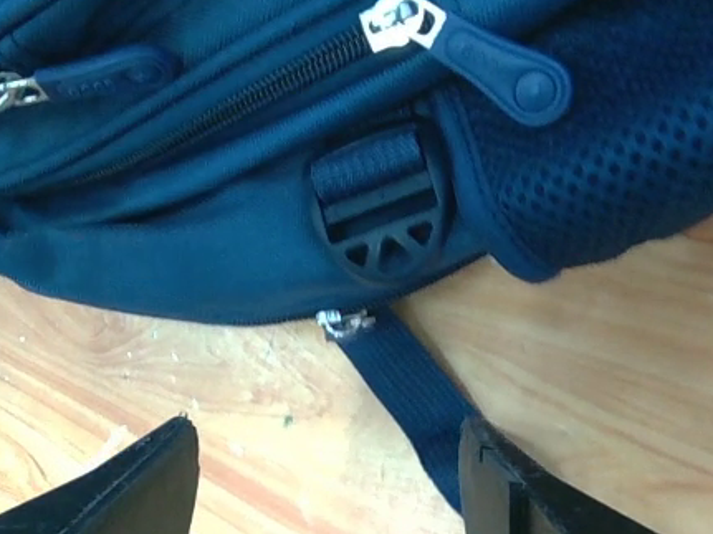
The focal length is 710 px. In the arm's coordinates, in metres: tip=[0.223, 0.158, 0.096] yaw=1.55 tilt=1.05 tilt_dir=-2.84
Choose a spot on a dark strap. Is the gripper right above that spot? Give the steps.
Dark strap: pixel (406, 387)
Spot straight below the gripper: (465, 427)
Offset right in the image ≈ -0.017 m
Offset up in the image ≈ 0.012 m
Image right, in the arm's axes = (cos(yaw), sin(yaw)) = (cos(1.55), sin(1.55)) = (0.021, 1.000)
Image up, in the arm's axes = (-sin(yaw), cos(yaw)) = (-1.000, 0.021)
Move = offset right × image right + offset up × image up = -0.017 × (0.021, 1.000) + 0.012 × (-1.000, 0.021) = (-0.012, -0.017) m
New position = tip + move = (0.223, 0.158) + (-0.012, -0.017) = (0.211, 0.141) m
Length of the move = √((-0.012)² + (-0.017)²) = 0.021 m
Lined up (within 0.02 m)? 0.021 ≥ 0.02, so no
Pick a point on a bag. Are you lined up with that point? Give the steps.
Bag: pixel (323, 98)
Spot straight below the gripper: (465, 427)
Offset right in the image ≈ -0.003 m
Offset up in the image ≈ 0.074 m
Image right, in the arm's axes = (cos(yaw), sin(yaw)) = (cos(1.55), sin(1.55)) = (0.021, 1.000)
Image up, in the arm's axes = (-sin(yaw), cos(yaw)) = (-1.000, 0.021)
Move = offset right × image right + offset up × image up = -0.003 × (0.021, 1.000) + 0.074 × (-1.000, 0.021) = (-0.074, -0.001) m
New position = tip + move = (0.223, 0.158) + (-0.074, -0.001) = (0.149, 0.157) m
Length of the move = √((-0.074)² + (-0.001)²) = 0.074 m
Lined up (within 0.02 m)? 0.074 ≥ 0.02, so no
